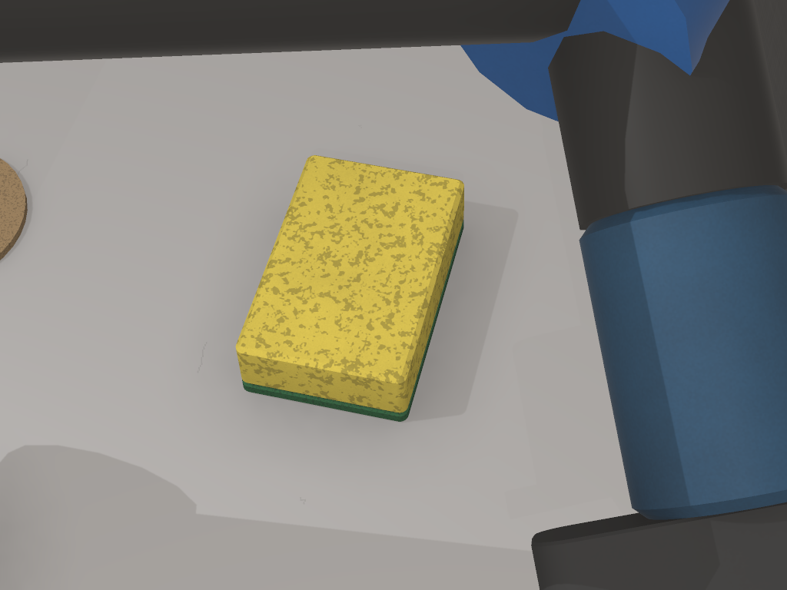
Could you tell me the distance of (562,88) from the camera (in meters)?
0.380

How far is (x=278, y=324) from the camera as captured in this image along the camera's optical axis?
0.663m

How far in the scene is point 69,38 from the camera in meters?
0.315

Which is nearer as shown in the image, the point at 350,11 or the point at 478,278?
the point at 350,11

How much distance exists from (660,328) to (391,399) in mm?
302

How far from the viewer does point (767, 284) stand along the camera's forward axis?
0.360m

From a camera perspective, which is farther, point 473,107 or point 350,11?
point 473,107

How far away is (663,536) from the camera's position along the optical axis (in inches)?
14.29

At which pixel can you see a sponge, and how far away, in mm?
[353, 288], 673 mm

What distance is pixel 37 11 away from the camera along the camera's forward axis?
0.305 metres

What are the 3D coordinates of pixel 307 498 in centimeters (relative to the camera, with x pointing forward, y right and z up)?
(64.9, -3.5, -8.4)

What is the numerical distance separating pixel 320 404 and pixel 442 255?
0.083m

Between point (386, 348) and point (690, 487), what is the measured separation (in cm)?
30.3

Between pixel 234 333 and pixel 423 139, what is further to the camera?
pixel 423 139

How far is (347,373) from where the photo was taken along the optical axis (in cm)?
64.9

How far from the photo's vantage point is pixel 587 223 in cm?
38.0

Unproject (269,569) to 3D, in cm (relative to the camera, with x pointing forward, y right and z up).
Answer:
(63.0, -4.9, -10.9)

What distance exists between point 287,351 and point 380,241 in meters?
0.069
